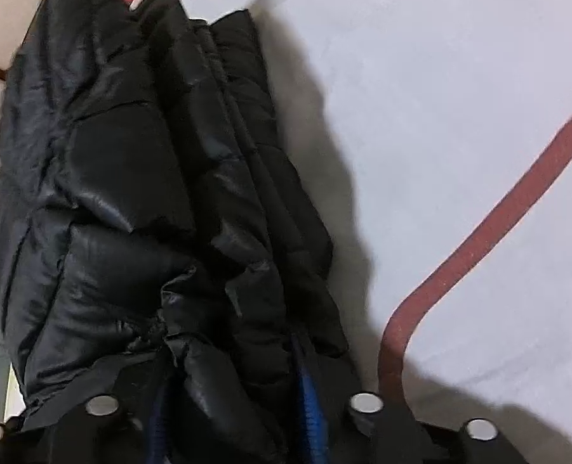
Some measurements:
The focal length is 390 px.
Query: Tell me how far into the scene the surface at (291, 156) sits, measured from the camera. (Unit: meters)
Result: 0.157 meters
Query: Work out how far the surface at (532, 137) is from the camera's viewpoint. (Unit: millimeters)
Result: 82 millimeters
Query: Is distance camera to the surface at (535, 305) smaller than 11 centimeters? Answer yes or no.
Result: yes
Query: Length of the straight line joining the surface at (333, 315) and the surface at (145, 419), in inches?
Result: 2.4 inches
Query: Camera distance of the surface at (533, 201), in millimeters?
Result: 79 millimeters
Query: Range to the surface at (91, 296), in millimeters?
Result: 104 millimeters
